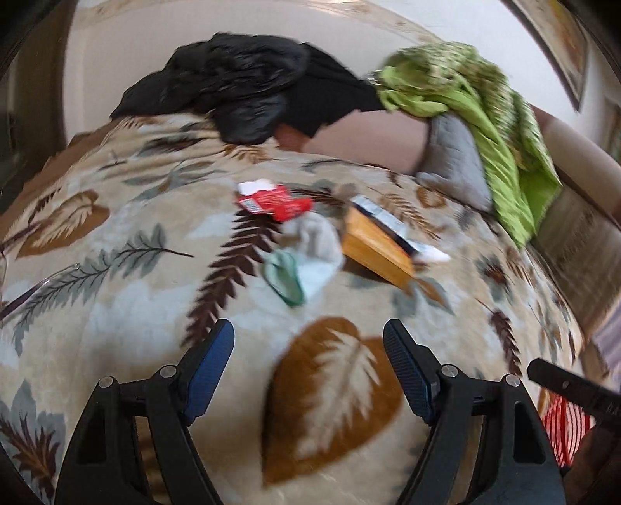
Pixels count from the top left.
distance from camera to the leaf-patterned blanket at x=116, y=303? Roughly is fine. It's roughly 15 centimeters from the lens.
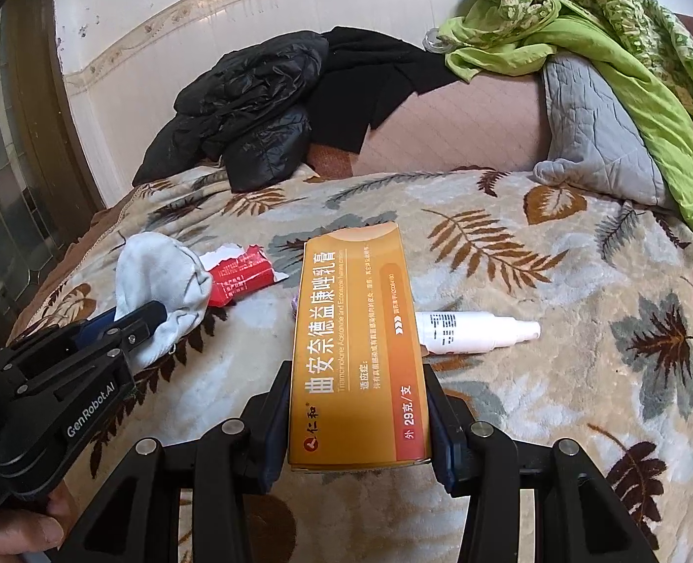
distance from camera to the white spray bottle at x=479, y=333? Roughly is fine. It's roughly 19 centimeters from the lens.
